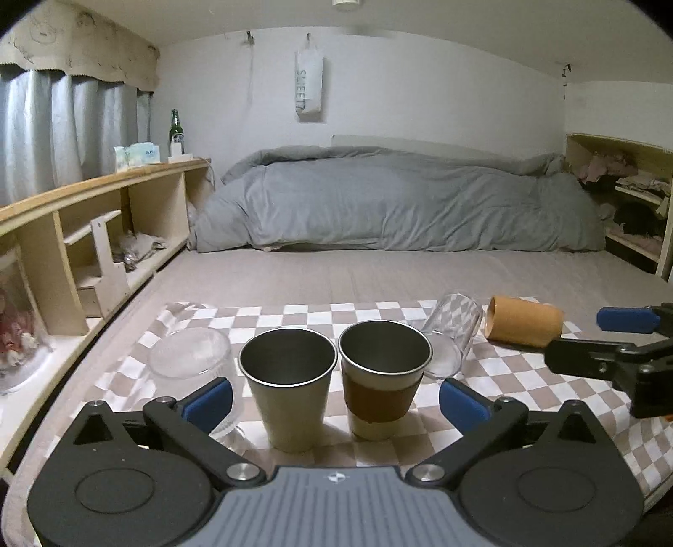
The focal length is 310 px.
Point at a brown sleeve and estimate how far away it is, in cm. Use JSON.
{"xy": [380, 405], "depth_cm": 26.6}
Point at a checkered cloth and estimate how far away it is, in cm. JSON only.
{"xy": [517, 378], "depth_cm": 37.5}
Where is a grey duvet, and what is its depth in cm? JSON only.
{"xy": [400, 202], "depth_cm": 109.6}
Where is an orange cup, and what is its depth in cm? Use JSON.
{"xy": [524, 322], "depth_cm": 41.3}
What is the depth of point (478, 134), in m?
1.320
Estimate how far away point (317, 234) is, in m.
1.041
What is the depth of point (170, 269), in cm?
85.5
